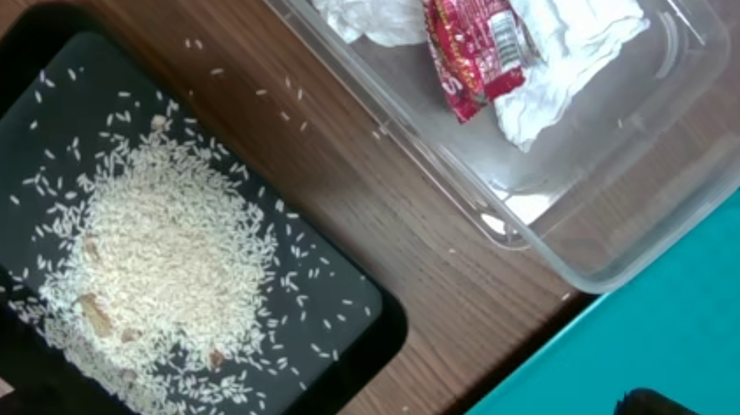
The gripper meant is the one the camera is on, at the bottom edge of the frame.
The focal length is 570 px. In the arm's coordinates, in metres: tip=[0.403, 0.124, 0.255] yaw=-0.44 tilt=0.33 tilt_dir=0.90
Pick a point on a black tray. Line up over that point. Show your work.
Black tray: at (362, 351)
Spot straight below the gripper: (311, 205)
Gap right in the picture: about 0.033 m
Gap up in the picture: about -0.093 m
Picture right, in the arm's axes = (cos(yaw), sin(yaw)) = (cos(-0.44), sin(-0.44)) = (0.905, -0.426)
Picture up, in the arm's axes = (-sin(yaw), cos(yaw)) = (0.426, 0.905)
Move = gap right * picture right + gap up * picture up = 0.033 * (0.905, -0.426) + (-0.093) * (0.426, 0.905) = (-0.010, -0.098) m
Target = tip + move = (0.403, 0.124) + (-0.010, -0.098) = (0.393, 0.026) m
Distance to move = sqrt((-0.010)^2 + (-0.098)^2) = 0.099 m
Lined up before the move (within 0.02 m)? 0.099 >= 0.02, so no
